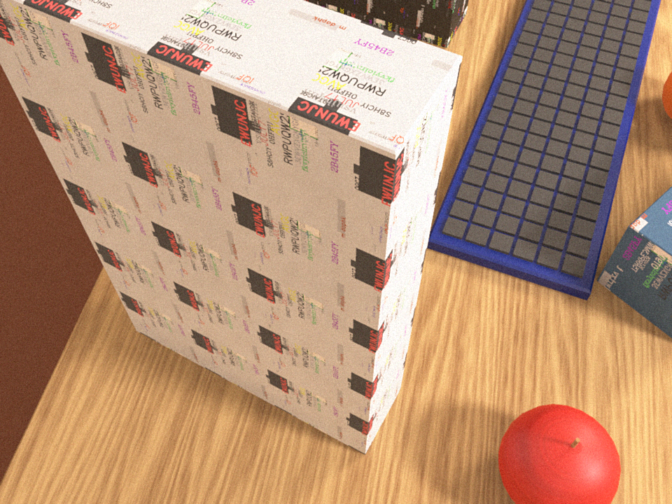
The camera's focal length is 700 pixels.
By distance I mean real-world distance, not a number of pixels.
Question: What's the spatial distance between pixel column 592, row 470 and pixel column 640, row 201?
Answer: Around 10.9 in.

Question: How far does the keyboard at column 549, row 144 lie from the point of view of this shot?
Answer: Around 23.8 in.

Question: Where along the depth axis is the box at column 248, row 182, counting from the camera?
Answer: Around 11.1 in.

